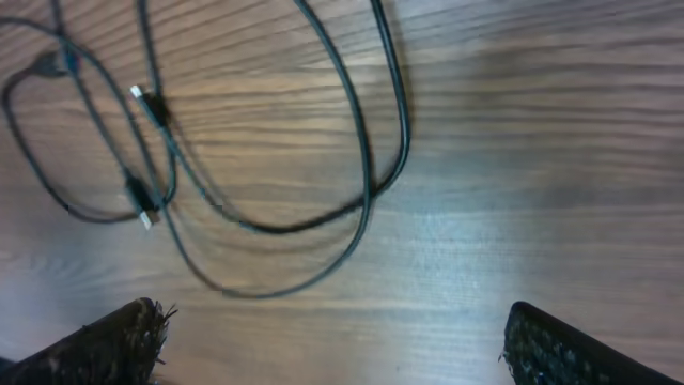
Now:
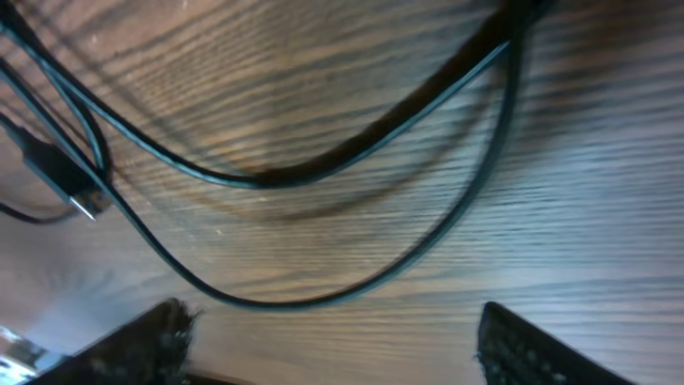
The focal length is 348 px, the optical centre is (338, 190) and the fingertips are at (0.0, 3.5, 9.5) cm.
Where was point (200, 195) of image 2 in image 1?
[218, 229]
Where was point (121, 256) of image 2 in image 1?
[135, 256]
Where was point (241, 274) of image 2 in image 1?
[221, 282]
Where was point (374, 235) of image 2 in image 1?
[305, 268]
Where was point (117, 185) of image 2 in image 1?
[169, 212]
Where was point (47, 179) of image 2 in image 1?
[133, 200]
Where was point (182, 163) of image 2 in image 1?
[219, 211]
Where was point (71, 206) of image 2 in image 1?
[129, 216]
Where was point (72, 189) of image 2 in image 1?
[145, 209]
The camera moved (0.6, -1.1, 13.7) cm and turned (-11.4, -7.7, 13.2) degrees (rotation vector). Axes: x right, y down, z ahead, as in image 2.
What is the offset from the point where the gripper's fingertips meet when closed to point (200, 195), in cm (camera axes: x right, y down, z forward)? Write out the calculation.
In image 1: (218, 229)
Lens distortion: small
Without the rotation = (218, 229) rotated by (11.4, 7.7, -13.2) degrees = (273, 180)
Disparity in x = 273 - 200 = 73 px
Pixels from centre = 273 - 338 = -65 px
Depth = (focal length * move right - pixels from centre * move ahead) / disparity = (348 * 0.6 - (-65) * 13.7) / 73 = (208.8 - (-890.5)) / 73 = 1099.3 / 73 = 15.1 cm
Right of the camera = (x - centre x) * depth / focal length = (200 - 338) * 15.1 / 348 = -6.0 cm
Down from the camera = (y - centre y) * depth / focal length = (195 - 190) * 15.1 / 348 = 0.2 cm
From the fingertips = (right, down, depth) - fingertips = (-6.0, 0.2, 15.1) - (0.0, 3.5, 9.5) = (-6.0, -3.3, 5.6) cm
Between the fingers? no
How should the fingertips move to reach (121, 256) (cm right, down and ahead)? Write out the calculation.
In image 1: (135, 256)
Lens distortion: small
Without the rotation = (135, 256) rotated by (11.4, 7.7, -13.2) degrees = (208, 220)
Disparity in x = 208 - 121 = 87 px
Pixels from centre = 208 - 338 = -130 px
Depth = (focal length * move right - pixels from centre * move ahead) / disparity = (348 * 0.6 - (-130) * 13.7) / 87 = (208.8 - (-1781)) / 87 = 1989.8 / 87 = 22.9 cm
Right of the camera ≈ -14.5 cm
Down from the camera ≈ 4.3 cm
From the fingertips = (right, down, depth) - fingertips = (-14.5, 4.3, 22.9) - (0.0, 3.5, 9.5) = (-14.5, 0.8, 13.4) cm
Between the fingers? no
